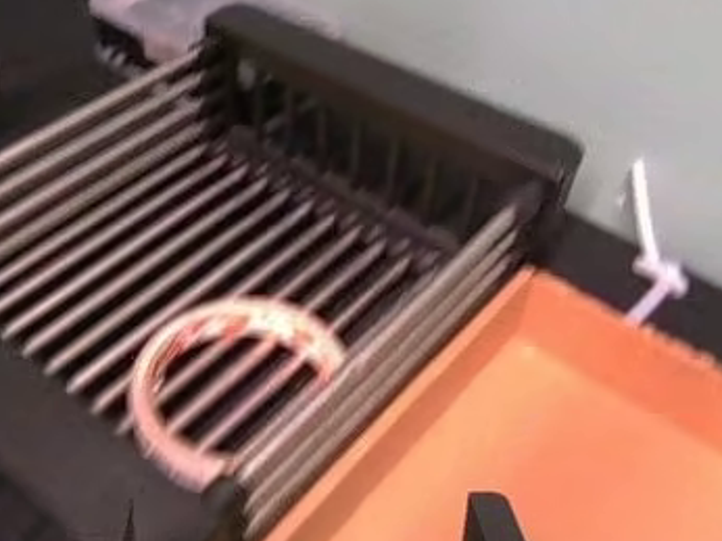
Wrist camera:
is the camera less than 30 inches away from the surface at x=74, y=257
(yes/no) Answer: yes
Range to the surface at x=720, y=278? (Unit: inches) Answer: 17.6
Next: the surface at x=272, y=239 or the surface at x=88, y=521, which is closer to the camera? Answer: surface at x=88, y=521
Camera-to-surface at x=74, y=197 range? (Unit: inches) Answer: 16.2
